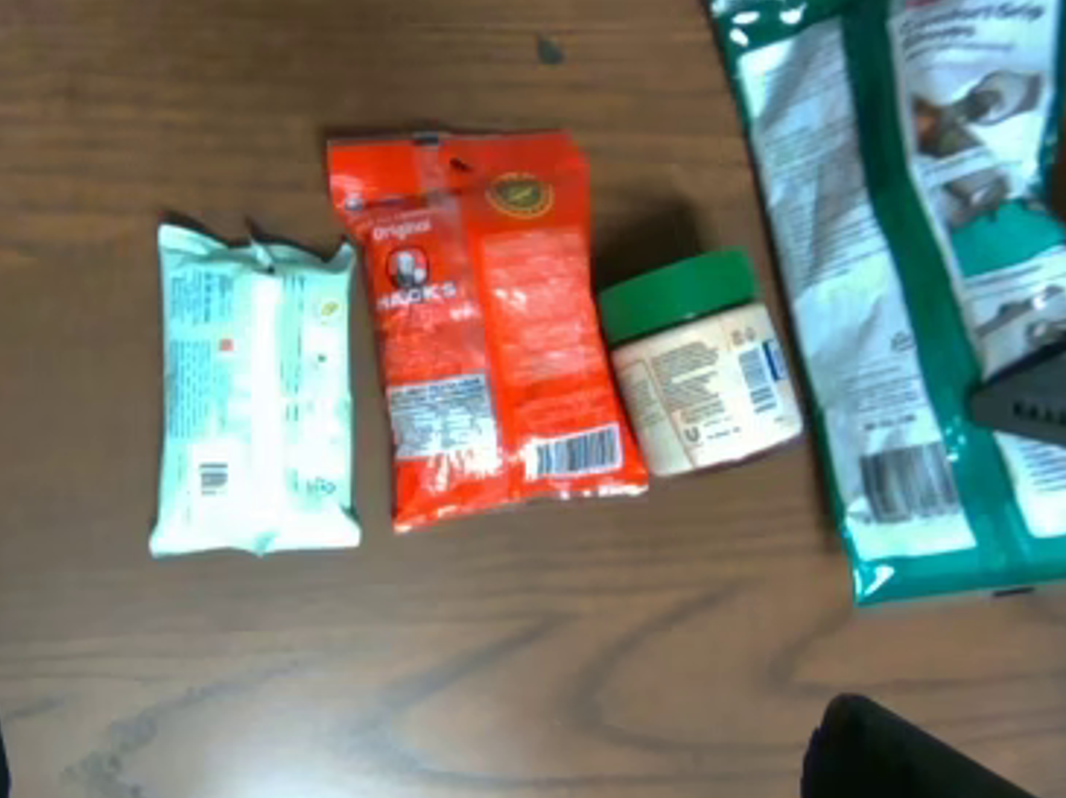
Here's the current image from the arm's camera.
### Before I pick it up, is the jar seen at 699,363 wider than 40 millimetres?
yes

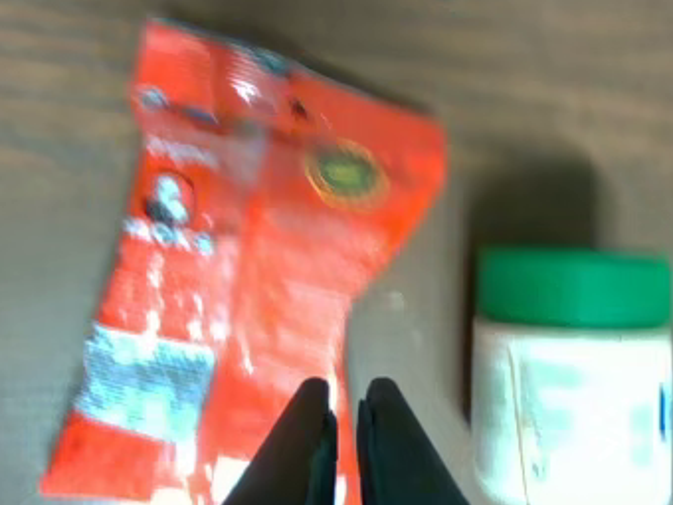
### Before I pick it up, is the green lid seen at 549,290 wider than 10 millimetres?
yes

